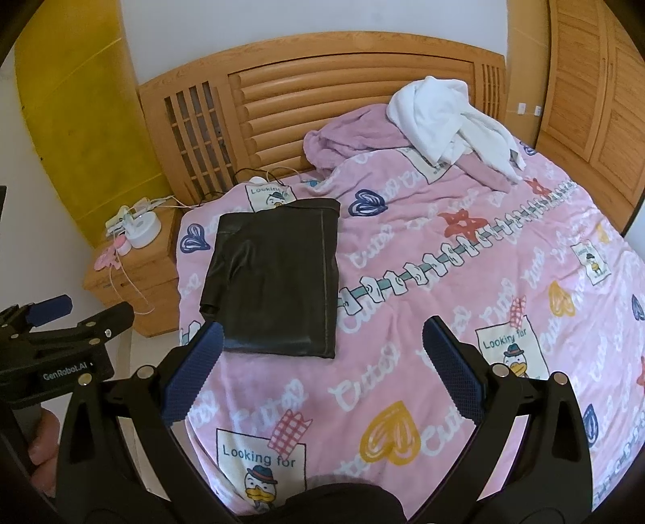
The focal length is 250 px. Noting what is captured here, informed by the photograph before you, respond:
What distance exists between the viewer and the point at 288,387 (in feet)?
0.520

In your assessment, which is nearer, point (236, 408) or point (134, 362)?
point (236, 408)

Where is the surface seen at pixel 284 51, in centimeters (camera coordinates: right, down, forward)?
(-5.3, -30.6, 28.1)

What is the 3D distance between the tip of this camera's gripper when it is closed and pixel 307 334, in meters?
0.053

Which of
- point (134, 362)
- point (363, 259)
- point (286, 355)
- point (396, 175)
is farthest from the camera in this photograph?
point (134, 362)

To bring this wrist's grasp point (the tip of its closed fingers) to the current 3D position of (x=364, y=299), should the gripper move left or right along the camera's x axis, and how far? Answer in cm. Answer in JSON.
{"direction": "right", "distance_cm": 3.9}

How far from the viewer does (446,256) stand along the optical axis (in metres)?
0.238

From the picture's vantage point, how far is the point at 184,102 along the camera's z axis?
29.7 cm

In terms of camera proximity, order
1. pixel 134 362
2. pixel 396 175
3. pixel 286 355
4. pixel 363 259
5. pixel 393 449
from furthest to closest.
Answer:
pixel 134 362 → pixel 396 175 → pixel 363 259 → pixel 286 355 → pixel 393 449

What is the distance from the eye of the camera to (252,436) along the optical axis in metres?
0.132

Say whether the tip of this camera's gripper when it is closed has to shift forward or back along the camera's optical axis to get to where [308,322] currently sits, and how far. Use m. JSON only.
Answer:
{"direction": "forward", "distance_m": 0.052}

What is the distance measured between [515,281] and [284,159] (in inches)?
15.49

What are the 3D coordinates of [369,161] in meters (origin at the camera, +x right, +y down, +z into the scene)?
(0.072, -0.127, 0.323)

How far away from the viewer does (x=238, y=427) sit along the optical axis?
0.447 ft

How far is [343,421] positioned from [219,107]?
42.9 cm

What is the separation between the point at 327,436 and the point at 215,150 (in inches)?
16.52

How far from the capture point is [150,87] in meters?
0.255

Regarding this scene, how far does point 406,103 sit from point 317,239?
0.279 m

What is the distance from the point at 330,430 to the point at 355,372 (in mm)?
48

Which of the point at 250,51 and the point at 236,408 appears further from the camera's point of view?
the point at 250,51

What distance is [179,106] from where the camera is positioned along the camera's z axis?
29.8 centimetres

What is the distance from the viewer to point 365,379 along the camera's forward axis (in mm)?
161

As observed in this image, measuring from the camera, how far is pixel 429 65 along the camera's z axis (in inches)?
13.54

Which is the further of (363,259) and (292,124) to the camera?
(292,124)

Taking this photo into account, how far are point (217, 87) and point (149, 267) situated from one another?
0.314m

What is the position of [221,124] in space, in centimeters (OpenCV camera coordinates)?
(-15.9, -20.7, 34.0)

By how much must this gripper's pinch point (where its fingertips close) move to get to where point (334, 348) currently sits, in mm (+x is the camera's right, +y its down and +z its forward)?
(11, 37, 45)
